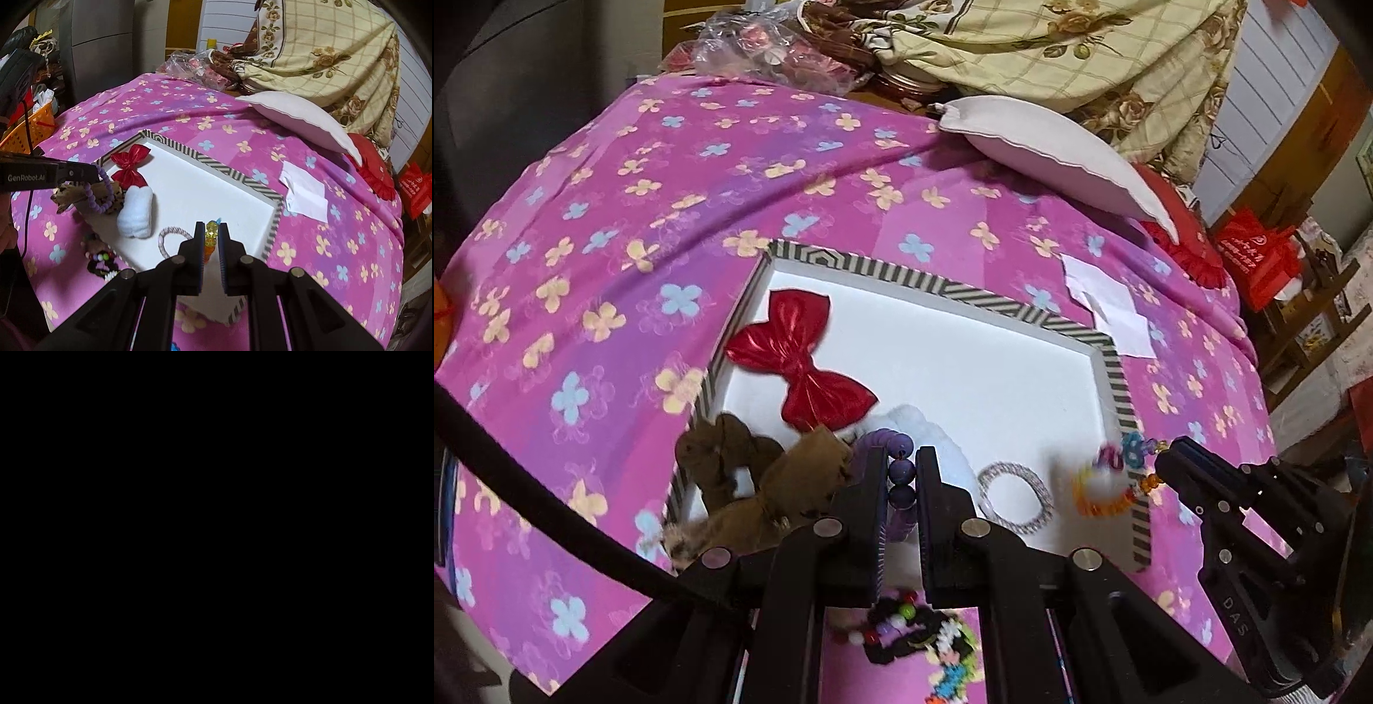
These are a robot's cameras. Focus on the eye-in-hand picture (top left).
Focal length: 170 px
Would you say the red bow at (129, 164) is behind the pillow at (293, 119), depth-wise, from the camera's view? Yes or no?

no

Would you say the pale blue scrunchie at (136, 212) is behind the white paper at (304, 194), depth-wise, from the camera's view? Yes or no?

no

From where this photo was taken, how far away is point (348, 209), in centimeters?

31.8 centimeters

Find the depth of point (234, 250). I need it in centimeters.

8.5 centimeters

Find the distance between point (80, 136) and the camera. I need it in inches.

13.9 inches

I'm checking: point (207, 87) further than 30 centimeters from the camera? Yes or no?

yes

